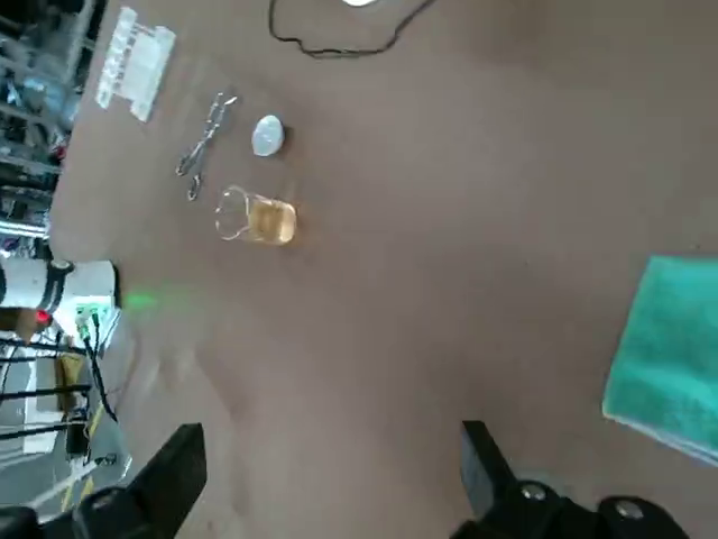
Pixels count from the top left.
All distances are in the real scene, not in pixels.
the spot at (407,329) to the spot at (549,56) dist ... 0.33m
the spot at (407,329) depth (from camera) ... 0.53m
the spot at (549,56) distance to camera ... 0.45m
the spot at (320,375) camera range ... 0.61m
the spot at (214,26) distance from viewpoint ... 0.89m
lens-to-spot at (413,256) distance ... 0.53m
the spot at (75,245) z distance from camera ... 1.31m
